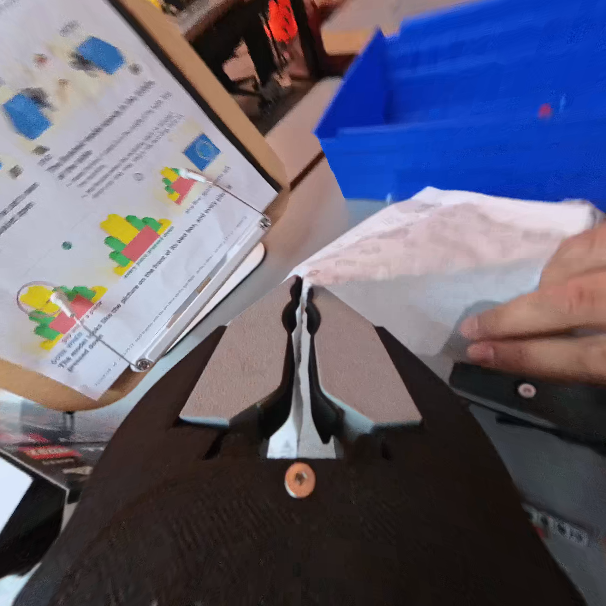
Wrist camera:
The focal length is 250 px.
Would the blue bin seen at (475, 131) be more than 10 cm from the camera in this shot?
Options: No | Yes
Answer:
Yes
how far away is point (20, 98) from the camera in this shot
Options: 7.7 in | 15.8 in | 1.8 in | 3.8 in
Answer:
7.7 in
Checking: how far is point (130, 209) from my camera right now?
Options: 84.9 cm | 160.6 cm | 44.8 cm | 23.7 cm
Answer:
23.7 cm
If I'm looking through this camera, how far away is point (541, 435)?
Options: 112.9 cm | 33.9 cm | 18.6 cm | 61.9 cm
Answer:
18.6 cm
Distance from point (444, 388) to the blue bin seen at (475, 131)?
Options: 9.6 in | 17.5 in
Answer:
9.6 in
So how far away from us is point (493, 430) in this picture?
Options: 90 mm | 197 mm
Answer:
197 mm
